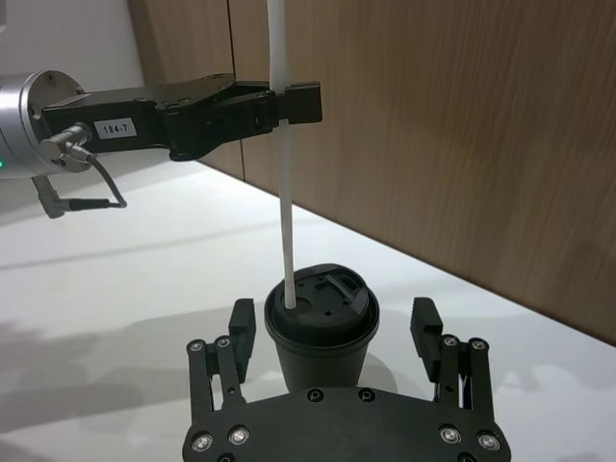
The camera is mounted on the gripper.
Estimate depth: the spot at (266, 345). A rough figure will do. 0.39 meters
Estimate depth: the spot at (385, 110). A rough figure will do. 0.46 meters
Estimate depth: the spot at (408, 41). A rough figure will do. 0.41 meters
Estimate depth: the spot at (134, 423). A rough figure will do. 0.32 meters
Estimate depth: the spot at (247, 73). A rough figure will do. 0.61 meters
